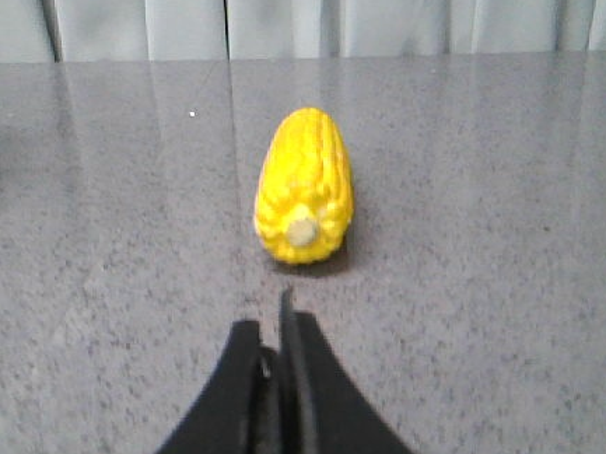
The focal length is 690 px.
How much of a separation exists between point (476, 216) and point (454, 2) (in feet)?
1.361

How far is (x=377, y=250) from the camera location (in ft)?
1.197

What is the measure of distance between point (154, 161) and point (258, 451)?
422mm

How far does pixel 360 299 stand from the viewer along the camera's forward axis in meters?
0.324

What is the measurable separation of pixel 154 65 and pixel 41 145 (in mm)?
258

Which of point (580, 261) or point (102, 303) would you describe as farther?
point (580, 261)

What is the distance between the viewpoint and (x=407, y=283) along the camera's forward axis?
0.335m

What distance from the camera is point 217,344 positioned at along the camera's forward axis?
295mm

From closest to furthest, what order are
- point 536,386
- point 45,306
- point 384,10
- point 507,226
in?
point 536,386 → point 45,306 → point 507,226 → point 384,10

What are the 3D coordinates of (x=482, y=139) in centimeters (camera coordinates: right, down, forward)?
(13.2, -6.5, 51.5)

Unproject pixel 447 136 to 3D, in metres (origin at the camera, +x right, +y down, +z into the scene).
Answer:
(0.108, -0.068, 0.520)

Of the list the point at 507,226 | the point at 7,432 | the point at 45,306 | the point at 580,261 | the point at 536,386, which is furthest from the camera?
the point at 507,226

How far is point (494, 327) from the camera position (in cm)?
30.4

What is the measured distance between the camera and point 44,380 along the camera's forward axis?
27.4 centimetres

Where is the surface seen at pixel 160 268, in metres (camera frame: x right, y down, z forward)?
(-0.073, 0.021, 0.351)

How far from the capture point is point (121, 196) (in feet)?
1.416

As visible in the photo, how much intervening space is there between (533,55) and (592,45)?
63 mm

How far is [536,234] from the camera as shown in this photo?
378 millimetres

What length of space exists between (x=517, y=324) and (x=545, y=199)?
0.136m

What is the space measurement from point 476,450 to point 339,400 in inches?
6.78

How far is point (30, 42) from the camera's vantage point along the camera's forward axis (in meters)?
0.750

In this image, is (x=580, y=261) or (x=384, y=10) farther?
(x=384, y=10)
